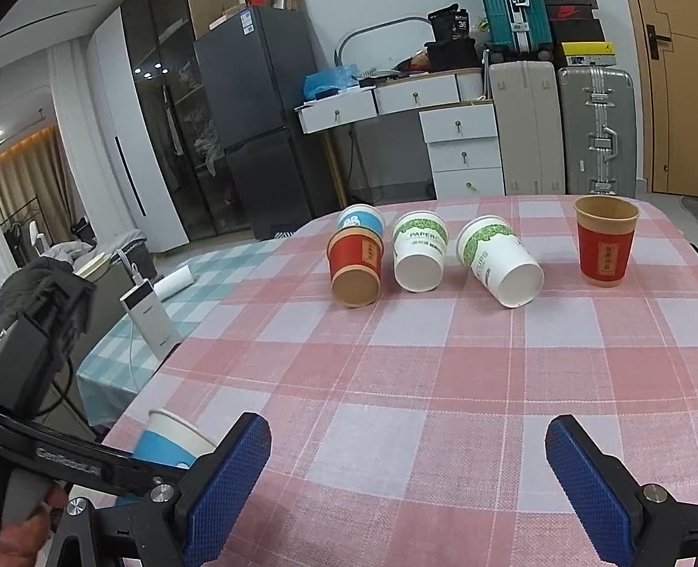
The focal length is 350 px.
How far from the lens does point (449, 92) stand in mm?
1491

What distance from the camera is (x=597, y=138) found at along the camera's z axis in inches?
49.03

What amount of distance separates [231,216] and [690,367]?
2.957m

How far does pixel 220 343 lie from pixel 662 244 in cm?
60.5

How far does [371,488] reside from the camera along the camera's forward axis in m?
0.203

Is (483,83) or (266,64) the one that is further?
(266,64)

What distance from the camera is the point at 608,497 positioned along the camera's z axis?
53 millimetres

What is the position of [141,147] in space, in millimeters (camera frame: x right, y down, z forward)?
(-2020, -1329, 2775)

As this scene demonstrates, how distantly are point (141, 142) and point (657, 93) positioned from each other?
13.507 ft

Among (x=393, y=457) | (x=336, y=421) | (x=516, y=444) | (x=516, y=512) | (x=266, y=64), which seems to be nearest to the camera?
(x=516, y=512)

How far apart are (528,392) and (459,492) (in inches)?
3.74

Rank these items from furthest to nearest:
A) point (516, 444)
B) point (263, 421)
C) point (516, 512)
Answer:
point (516, 444)
point (516, 512)
point (263, 421)

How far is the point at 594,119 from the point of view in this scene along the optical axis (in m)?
1.208

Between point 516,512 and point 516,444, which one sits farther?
point 516,444

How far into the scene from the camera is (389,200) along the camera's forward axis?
2.403 meters

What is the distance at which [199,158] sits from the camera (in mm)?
2579

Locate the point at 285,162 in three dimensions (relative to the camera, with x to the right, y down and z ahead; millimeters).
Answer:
(-406, -745, 2078)

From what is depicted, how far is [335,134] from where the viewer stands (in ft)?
7.654

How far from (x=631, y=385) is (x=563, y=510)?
11.7 cm

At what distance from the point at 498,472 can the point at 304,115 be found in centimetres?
200.7

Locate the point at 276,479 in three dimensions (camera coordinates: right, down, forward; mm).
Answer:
(-60, 143, 231)

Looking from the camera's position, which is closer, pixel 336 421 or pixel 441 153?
pixel 336 421

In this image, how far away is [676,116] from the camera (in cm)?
134.7
